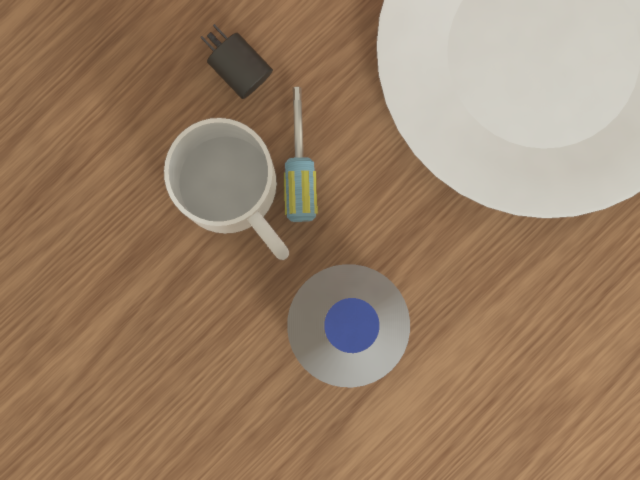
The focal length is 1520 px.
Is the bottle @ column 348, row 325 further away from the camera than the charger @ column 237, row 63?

no

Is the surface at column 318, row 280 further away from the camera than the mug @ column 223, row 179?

no

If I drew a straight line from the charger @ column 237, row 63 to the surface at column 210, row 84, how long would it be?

approx. 1.4 inches

